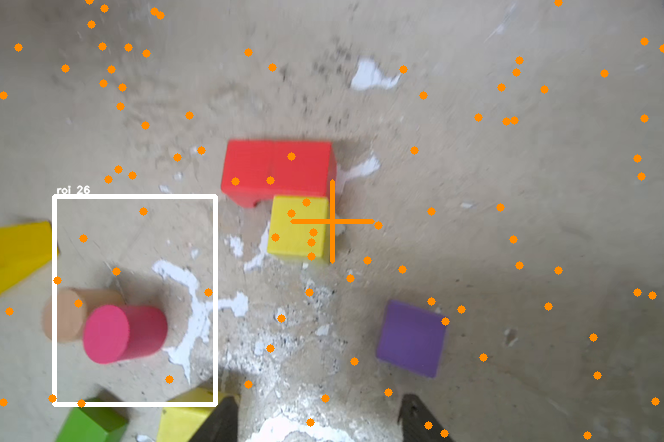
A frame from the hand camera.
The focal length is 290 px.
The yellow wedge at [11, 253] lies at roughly 7.5 inches from the camera.
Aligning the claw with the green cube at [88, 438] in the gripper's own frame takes 5.1 inches to the left and 3.0 inches down.
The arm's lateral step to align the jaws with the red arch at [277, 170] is 0.8 inches to the left.
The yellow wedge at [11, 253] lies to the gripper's left.
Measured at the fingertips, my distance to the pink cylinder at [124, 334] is 4.7 inches.
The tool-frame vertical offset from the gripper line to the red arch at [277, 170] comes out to 2.1 inches up.
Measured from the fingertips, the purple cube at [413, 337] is 2.8 inches away.
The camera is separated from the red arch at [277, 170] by 6.2 inches.
